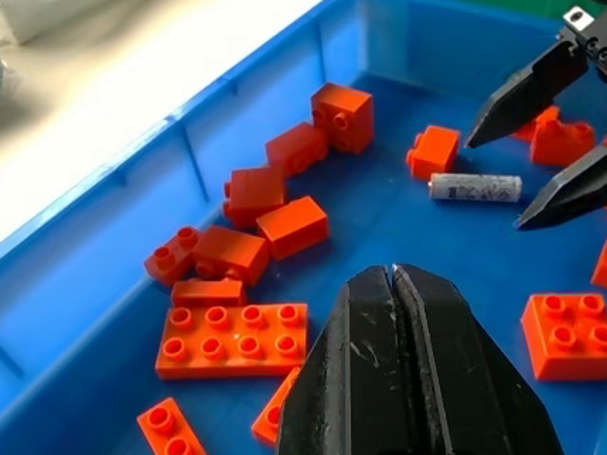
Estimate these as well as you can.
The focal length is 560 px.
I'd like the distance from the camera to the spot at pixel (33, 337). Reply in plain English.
The spot at pixel (33, 337) appears at a camera distance of 21.7 centimetres.
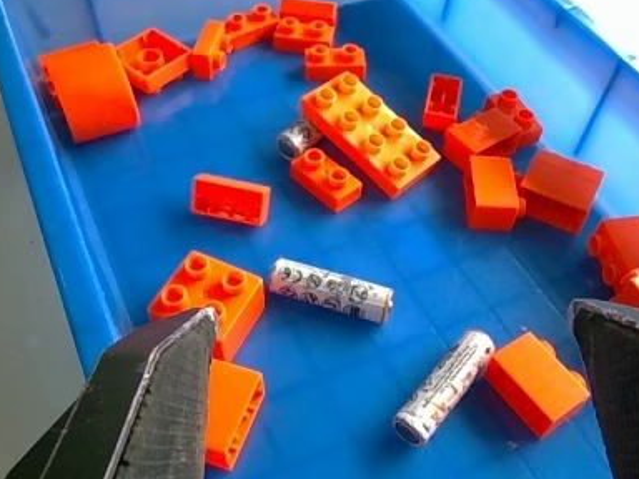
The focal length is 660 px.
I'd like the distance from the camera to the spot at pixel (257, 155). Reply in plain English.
The spot at pixel (257, 155) appears at a camera distance of 29.0 centimetres.
